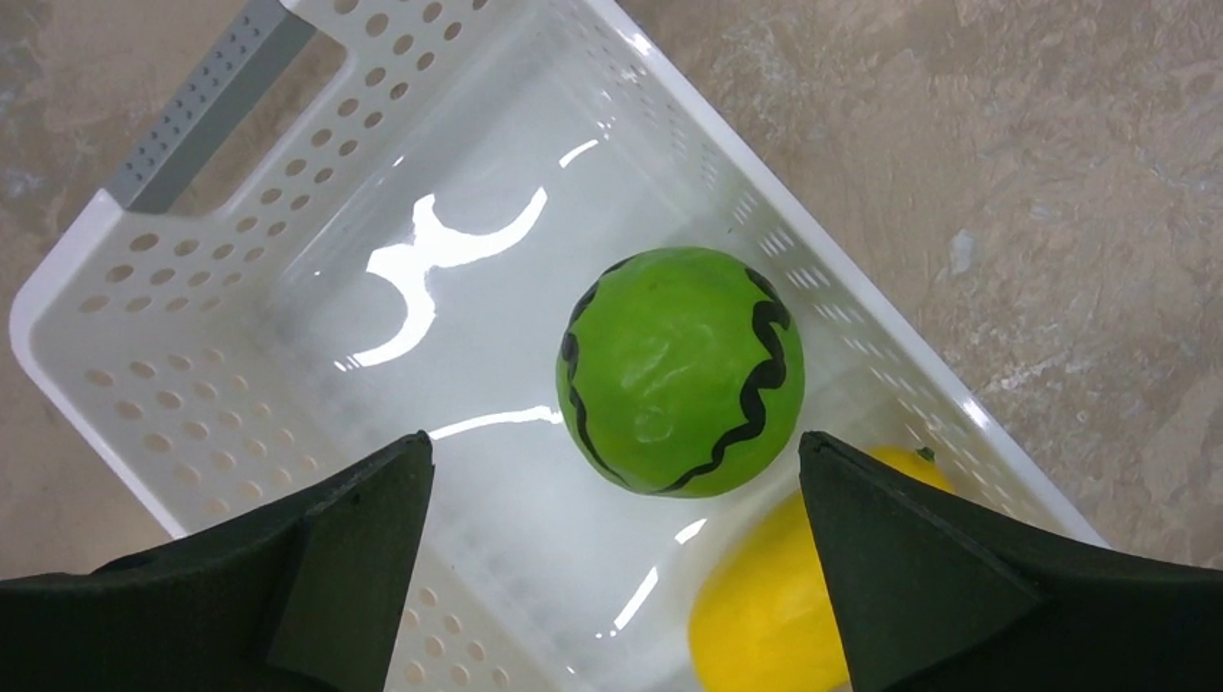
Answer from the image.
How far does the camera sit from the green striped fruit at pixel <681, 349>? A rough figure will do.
171 millimetres

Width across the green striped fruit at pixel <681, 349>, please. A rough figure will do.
74 millimetres

